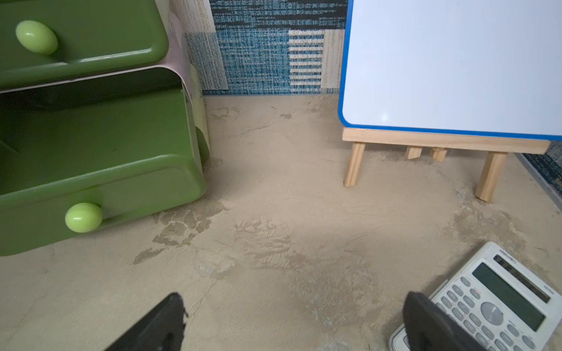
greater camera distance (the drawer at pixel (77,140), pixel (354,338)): drawer at pixel (77,140)
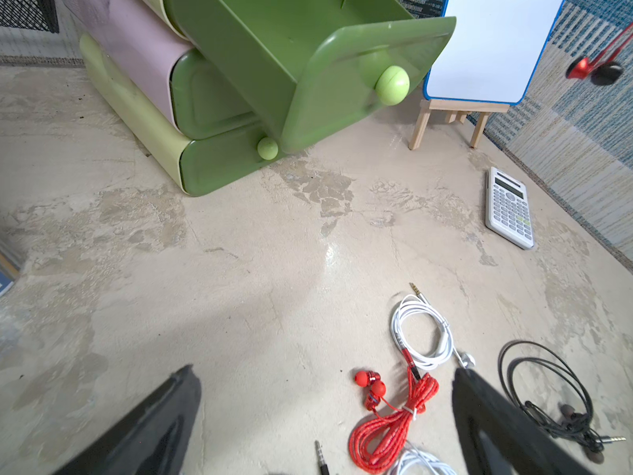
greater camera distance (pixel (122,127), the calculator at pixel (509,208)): calculator at pixel (509,208)
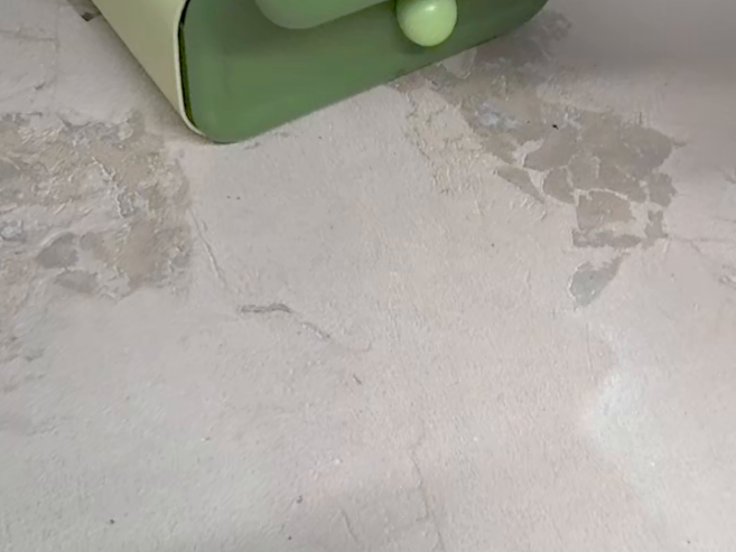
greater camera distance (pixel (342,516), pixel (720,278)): pixel (720,278)
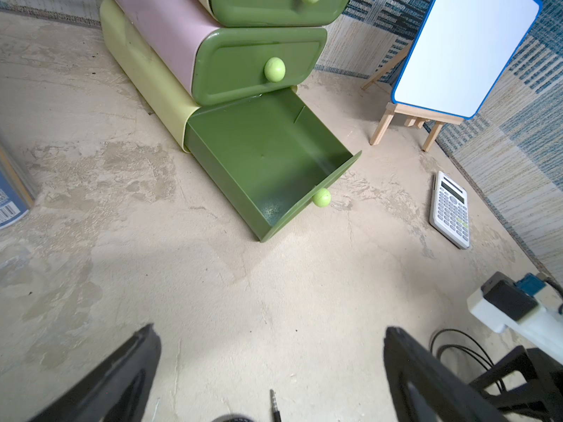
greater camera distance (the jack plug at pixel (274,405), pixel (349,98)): pixel (349,98)
